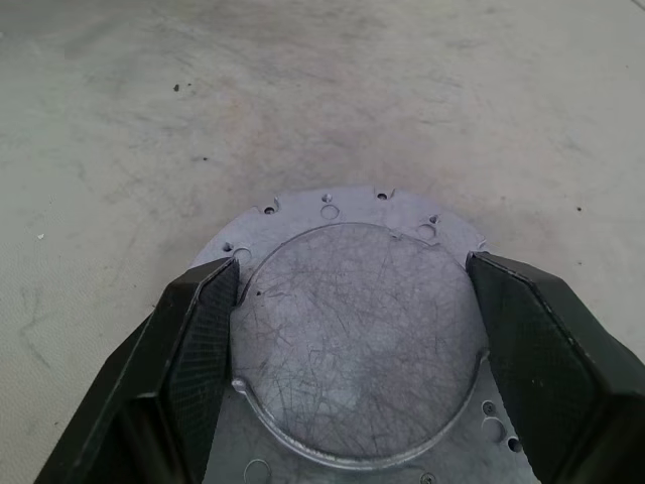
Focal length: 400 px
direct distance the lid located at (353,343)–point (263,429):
0.026 metres
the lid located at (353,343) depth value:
0.091 metres
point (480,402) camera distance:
0.087 metres
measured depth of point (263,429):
0.081 metres
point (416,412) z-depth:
0.084 metres
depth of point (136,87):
0.169 metres
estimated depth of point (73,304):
0.118 metres
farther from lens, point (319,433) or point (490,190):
point (490,190)
